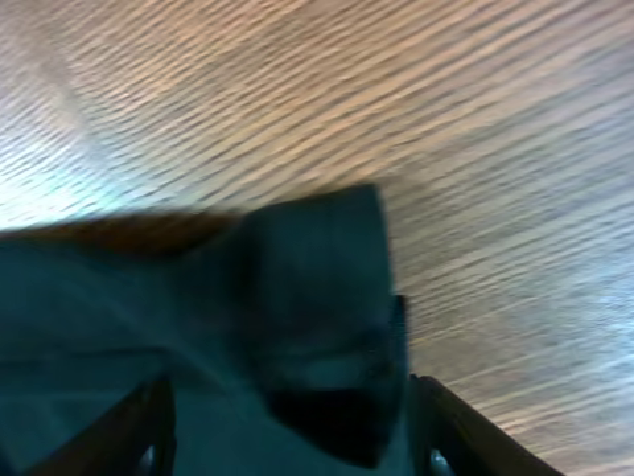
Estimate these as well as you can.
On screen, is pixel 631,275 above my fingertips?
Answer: Yes.
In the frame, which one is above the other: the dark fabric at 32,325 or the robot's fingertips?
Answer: In the frame, the dark fabric at 32,325 is above the robot's fingertips.
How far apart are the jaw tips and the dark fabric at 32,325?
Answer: Distance is 10.7 cm.
